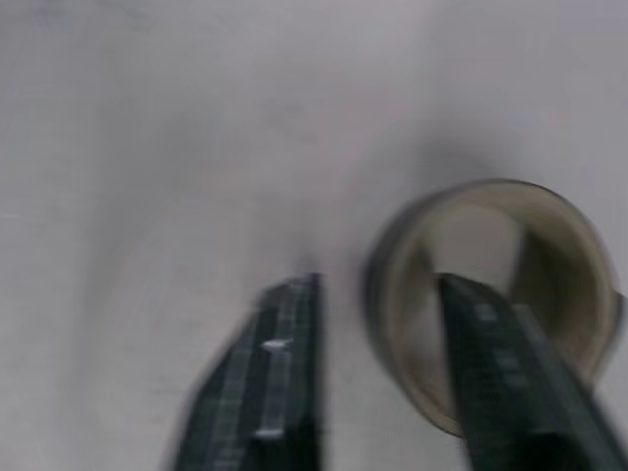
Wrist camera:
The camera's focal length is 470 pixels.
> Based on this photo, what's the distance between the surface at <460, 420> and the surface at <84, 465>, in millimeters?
79
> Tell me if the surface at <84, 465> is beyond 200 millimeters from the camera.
nope
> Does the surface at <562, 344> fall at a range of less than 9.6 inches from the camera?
yep
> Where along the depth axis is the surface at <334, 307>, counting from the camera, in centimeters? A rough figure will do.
11
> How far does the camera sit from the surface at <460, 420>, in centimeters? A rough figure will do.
8
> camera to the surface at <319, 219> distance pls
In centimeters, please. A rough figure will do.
11
